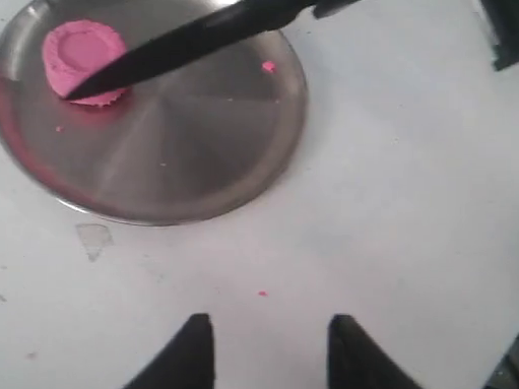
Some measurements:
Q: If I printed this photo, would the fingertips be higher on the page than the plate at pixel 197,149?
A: No.
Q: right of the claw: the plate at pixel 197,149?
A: No.
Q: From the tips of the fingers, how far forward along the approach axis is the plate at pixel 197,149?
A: I'd say 31.1 cm.
